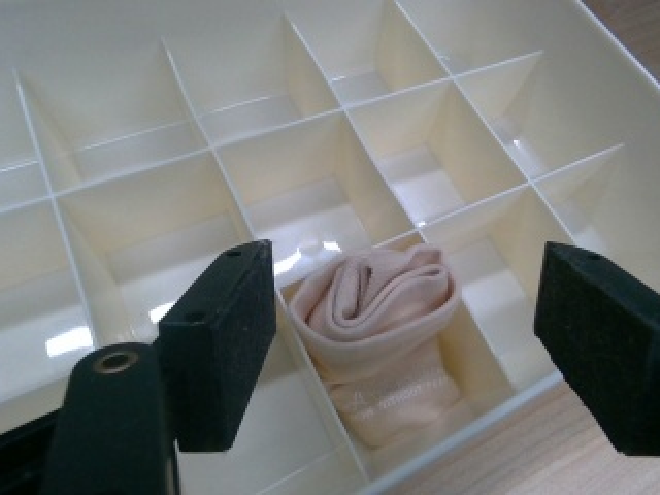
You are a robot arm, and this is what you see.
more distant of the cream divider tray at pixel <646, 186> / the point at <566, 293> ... the cream divider tray at pixel <646, 186>
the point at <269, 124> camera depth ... 24.1 cm
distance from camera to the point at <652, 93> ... 17.7 cm
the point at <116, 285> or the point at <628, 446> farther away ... the point at <116, 285>
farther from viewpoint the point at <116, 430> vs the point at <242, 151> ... the point at <242, 151>
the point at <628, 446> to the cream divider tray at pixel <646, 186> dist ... 16.7 cm
